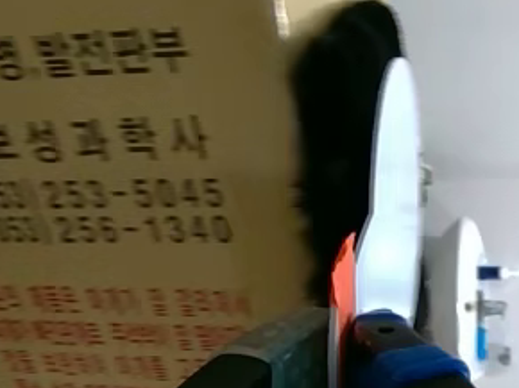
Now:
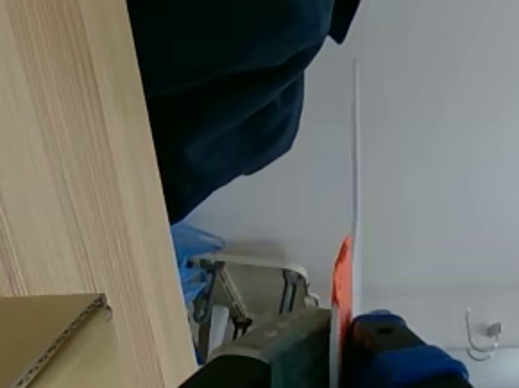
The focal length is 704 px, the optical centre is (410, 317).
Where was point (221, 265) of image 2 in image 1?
hidden
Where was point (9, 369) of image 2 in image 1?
out of view
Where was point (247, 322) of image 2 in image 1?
hidden
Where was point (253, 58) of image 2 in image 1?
out of view
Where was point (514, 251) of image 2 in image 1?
out of view
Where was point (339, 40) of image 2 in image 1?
out of view
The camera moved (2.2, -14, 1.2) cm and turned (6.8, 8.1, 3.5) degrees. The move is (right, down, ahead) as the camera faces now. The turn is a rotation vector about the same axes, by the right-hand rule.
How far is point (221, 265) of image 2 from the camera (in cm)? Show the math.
Match in image 1: hidden, so can't triangulate
Estimated depth ≈ 204.0 cm
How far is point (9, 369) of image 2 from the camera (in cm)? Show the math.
Match in image 1: out of view, so can't triangulate
Estimated depth ≈ 13.0 cm
